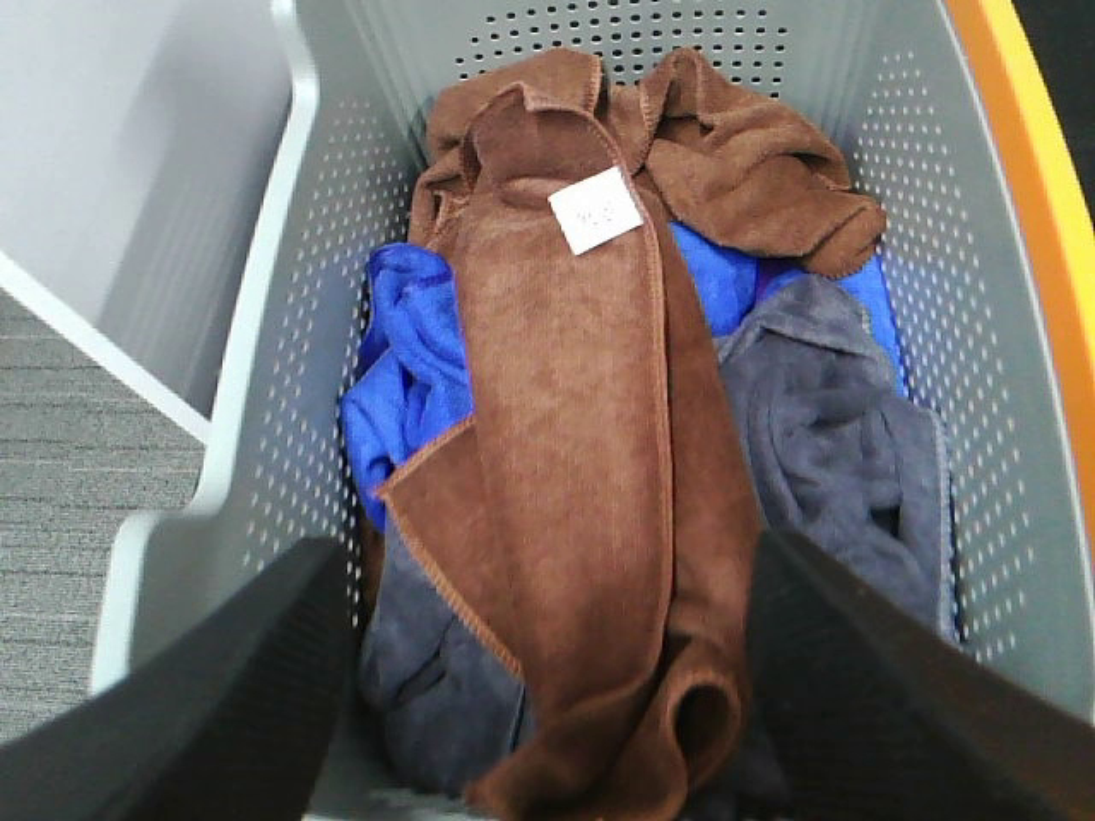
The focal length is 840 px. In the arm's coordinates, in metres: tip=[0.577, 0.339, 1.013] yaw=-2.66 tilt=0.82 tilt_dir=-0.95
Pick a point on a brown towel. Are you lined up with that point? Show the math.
Brown towel: pixel (584, 522)
Going straight down, the gripper lands at: (605, 699)
Gap right in the image ≈ -0.007 m
Gap up in the image ≈ 0.061 m
Image right, in the arm's axes = (cos(yaw), sin(yaw)) = (cos(-2.66), sin(-2.66)) = (-0.886, -0.463)
Image up, in the arm's axes = (-sin(yaw), cos(yaw)) = (0.463, -0.886)
Move = gap right · image right + gap up · image up = -0.007 · (-0.886, -0.463) + 0.061 · (0.463, -0.886) = (0.034, -0.051) m
Goal = tip + move = (0.577, 0.339) + (0.034, -0.051) = (0.611, 0.288) m
Length of the move = √(0.034² + (-0.051)²) = 0.061 m
Lined up (within 0.02 m)? 0.061 ≥ 0.02, so no
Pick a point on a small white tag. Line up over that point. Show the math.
Small white tag: pixel (594, 209)
Going straight down, the gripper lands at: (605, 699)
Gap right in the image ≈ 0.000 m
Gap up in the image ≈ 0.187 m
Image right, in the arm's axes = (cos(yaw), sin(yaw)) = (cos(-2.66), sin(-2.66)) = (-0.886, -0.463)
Image up, in the arm's axes = (-sin(yaw), cos(yaw)) = (0.463, -0.886)
Move = gap right · image right + gap up · image up = 0.000 · (-0.886, -0.463) + 0.187 · (0.463, -0.886) = (0.087, -0.166) m
Goal = tip + move = (0.577, 0.339) + (0.087, -0.166) = (0.664, 0.173) m
Length of the move = √(0.087² + (-0.166)²) = 0.187 m
Lined up to begin with (within 0.02 m)? 0.187 ≥ 0.02, so no
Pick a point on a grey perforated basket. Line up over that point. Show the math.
Grey perforated basket: pixel (873, 67)
Going straight down, the gripper lands at: (605, 699)
Gap right in the image ≈ 0.127 m
Gap up in the image ≈ 0.273 m
Image right, in the arm's axes = (cos(yaw), sin(yaw)) = (cos(-2.66), sin(-2.66)) = (-0.886, -0.463)
Image up, in the arm's axes = (-sin(yaw), cos(yaw)) = (0.463, -0.886)
Move = gap right · image right + gap up · image up = 0.127 · (-0.886, -0.463) + 0.273 · (0.463, -0.886) = (0.014, -0.301) m
Goal = tip + move = (0.577, 0.339) + (0.014, -0.301) = (0.591, 0.038) m
Length of the move = √(0.014² + (-0.301)²) = 0.301 m
Lined up to begin with (within 0.02 m)? 0.301 ≥ 0.02, so no
